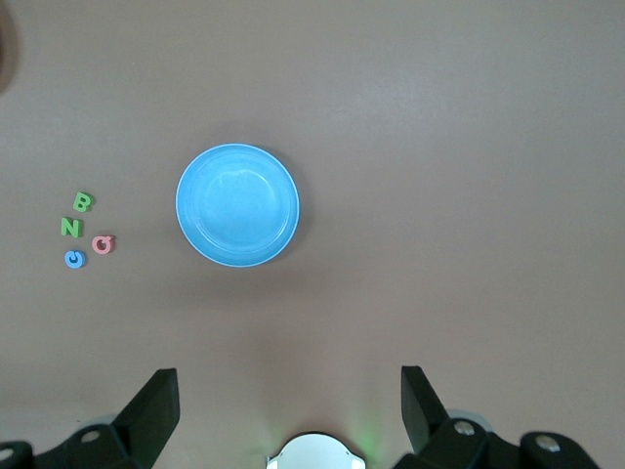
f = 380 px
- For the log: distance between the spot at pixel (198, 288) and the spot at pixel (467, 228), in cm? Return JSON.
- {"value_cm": 46.6}
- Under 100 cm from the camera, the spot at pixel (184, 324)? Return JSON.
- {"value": true}
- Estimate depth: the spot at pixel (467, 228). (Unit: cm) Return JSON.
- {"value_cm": 61.5}
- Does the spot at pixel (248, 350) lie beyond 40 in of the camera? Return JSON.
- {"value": false}
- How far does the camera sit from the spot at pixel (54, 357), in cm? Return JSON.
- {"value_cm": 70.3}
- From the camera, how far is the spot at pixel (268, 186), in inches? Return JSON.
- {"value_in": 24.1}
